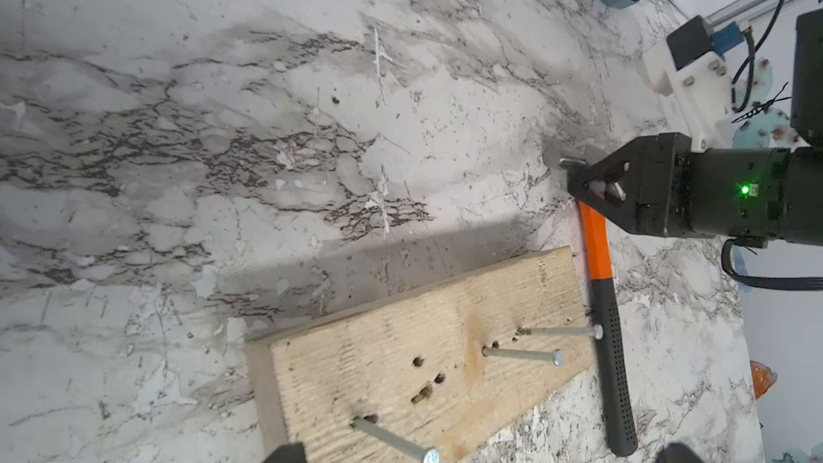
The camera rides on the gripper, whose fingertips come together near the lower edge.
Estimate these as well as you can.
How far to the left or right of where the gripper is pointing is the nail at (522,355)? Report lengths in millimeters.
The left/right displacement of the nail at (522,355) relative to the tool tip is 25 millimeters to the right.
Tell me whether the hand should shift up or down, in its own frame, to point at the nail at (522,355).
For pointing at the nail at (522,355), the required vertical shift in the gripper's own frame is down.
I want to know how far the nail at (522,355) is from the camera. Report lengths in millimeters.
Judging by eye, the nail at (522,355) is 215 millimeters from the camera.
